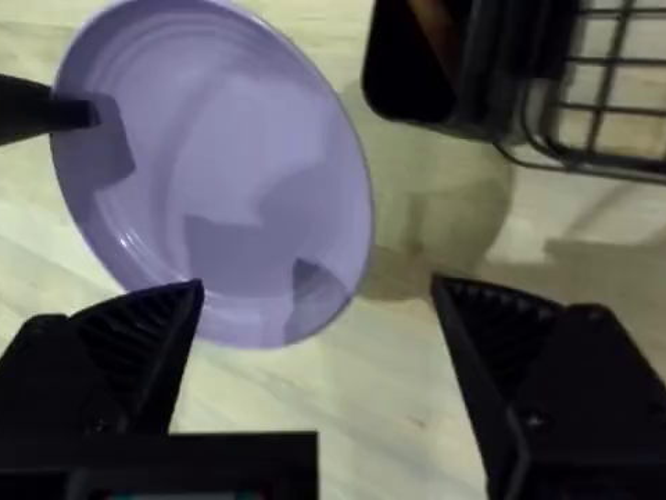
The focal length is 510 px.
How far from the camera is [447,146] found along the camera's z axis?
36.7 centimetres

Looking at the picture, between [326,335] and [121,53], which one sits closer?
[121,53]

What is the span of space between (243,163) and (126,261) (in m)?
0.101

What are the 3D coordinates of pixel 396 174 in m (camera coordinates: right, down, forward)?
(0.047, -0.058, 0.387)

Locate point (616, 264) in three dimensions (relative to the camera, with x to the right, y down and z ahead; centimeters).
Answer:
(17.5, 0.9, 32.2)

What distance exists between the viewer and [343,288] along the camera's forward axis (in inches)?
8.90

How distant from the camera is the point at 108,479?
0.327 feet

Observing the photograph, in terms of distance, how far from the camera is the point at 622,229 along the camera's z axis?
0.319m

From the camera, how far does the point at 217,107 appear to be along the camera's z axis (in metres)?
0.233

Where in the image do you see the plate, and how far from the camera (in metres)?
(212, 165), 0.251 metres

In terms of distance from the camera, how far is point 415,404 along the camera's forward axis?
0.391m

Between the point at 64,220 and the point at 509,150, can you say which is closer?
the point at 509,150

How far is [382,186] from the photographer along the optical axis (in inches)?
15.48

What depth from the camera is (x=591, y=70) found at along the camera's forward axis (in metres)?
0.320

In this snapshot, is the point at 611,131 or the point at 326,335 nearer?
the point at 611,131

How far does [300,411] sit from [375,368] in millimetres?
86

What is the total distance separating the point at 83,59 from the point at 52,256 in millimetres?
448

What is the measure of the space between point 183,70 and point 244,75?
32mm
